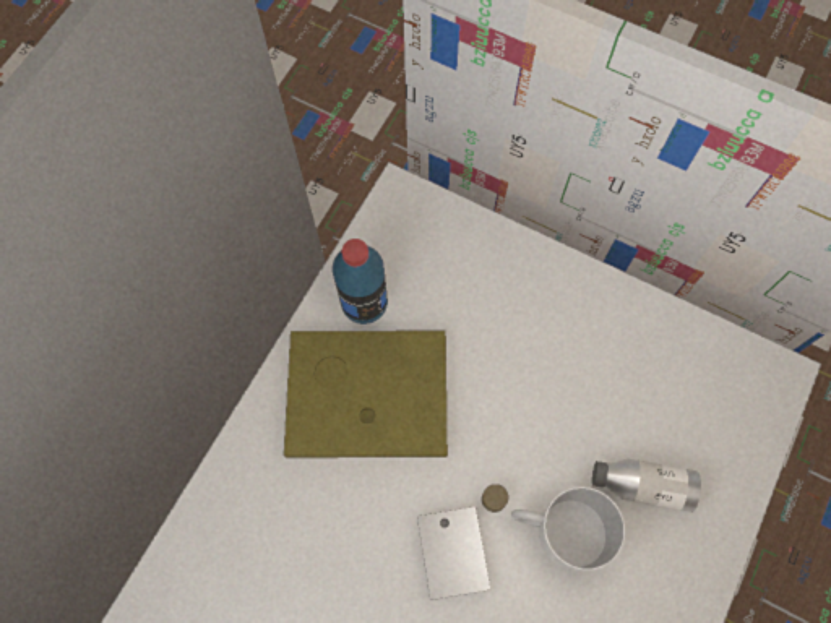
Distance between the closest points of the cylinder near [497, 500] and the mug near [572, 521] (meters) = 0.014
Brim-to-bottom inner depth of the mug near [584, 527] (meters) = 0.074
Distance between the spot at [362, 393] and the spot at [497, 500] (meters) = 0.212
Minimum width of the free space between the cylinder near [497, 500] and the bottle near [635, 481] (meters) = 0.103
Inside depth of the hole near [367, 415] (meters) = 0.009
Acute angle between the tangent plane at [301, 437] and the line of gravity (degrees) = 90
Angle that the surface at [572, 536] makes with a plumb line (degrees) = 90
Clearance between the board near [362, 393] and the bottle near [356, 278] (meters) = 0.015
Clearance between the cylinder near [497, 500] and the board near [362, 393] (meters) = 0.061
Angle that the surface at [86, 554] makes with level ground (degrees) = 90
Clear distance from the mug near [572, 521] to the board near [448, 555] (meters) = 0.041
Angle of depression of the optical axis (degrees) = 70
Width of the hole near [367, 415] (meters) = 0.021
